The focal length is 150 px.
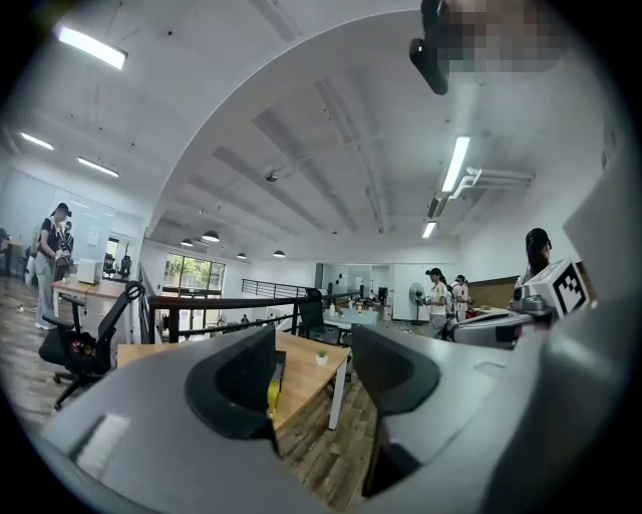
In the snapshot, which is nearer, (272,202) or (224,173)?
(224,173)

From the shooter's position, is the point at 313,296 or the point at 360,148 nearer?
the point at 313,296

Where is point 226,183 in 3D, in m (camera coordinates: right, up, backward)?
(-2.532, 1.981, -3.584)

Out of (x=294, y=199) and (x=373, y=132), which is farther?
(x=294, y=199)

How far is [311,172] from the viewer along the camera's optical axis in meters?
3.190

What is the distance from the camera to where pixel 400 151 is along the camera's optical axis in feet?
7.162

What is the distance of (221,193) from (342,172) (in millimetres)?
3541

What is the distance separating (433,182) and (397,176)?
2.880 feet

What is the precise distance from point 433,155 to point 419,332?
180.81 inches

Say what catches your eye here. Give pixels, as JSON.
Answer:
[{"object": "yellow box", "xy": [273, 388]}]

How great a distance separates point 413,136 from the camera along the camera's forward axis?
5.924 feet

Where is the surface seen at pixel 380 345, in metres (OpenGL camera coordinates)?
(0.030, -0.043, -0.062)

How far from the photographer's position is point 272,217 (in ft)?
18.342

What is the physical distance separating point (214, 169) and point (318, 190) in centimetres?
268.6

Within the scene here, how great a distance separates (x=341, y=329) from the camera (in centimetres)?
184.3

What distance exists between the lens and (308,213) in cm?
534.3

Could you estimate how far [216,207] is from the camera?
4.422m

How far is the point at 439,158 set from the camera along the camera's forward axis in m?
2.043
